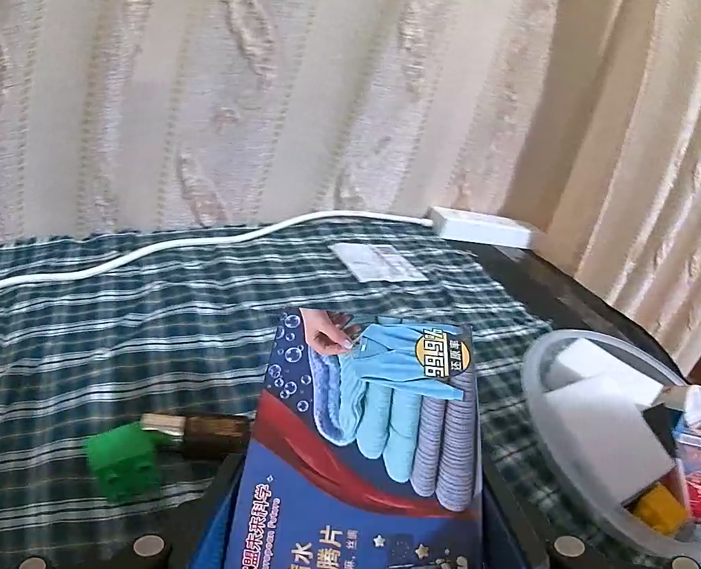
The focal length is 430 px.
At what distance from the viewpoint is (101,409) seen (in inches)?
8.12

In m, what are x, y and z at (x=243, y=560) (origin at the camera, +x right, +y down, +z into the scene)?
(-0.024, 0.059, 0.076)

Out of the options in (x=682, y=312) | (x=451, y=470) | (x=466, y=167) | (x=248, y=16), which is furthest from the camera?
(x=682, y=312)

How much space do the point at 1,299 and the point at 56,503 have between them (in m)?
0.218

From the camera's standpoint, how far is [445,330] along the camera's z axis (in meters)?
0.128

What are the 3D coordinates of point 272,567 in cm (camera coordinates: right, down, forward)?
(-1.7, 6.0, 7.5)

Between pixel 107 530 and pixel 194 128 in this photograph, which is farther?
pixel 194 128

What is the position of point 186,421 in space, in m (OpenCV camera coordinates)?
(-0.085, 0.068, 0.198)

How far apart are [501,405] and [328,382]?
21.3 centimetres

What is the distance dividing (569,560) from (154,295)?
12.77 inches

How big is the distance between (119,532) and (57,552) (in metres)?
0.034

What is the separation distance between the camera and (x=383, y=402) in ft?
0.352

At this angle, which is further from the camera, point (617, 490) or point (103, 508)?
point (617, 490)

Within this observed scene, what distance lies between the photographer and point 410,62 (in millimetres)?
395

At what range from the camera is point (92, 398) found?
8.28 inches

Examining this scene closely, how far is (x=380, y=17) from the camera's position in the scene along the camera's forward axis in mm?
351

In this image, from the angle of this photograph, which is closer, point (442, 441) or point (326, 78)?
point (442, 441)

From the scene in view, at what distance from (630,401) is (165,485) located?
28.7 cm

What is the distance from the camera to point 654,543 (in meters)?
0.152

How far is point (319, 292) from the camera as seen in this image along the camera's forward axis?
363 mm

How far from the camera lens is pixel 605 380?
0.246 meters

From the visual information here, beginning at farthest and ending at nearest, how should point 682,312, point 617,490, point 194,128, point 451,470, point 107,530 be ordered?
1. point 682,312
2. point 194,128
3. point 617,490
4. point 107,530
5. point 451,470

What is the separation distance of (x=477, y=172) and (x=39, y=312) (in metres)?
0.524
